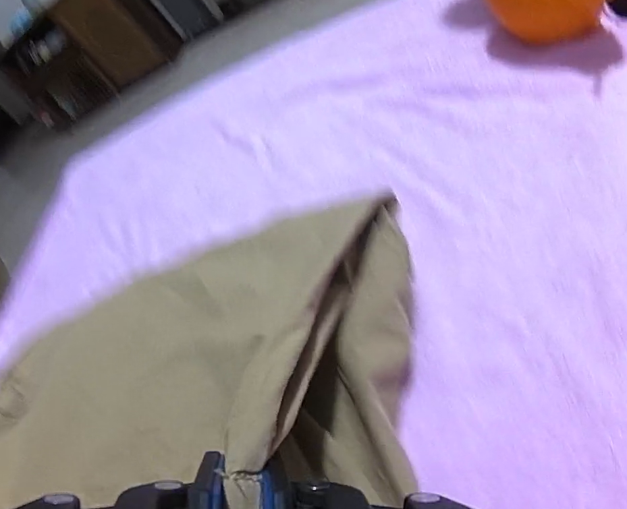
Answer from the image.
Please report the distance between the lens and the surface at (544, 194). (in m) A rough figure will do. 0.24 metres
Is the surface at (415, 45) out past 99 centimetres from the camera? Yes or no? no
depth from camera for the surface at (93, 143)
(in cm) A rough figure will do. 204 centimetres
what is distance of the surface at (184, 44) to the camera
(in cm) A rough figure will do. 223 centimetres
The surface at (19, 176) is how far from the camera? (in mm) 2560 millimetres
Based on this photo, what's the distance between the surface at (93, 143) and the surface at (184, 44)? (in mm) 662 millimetres
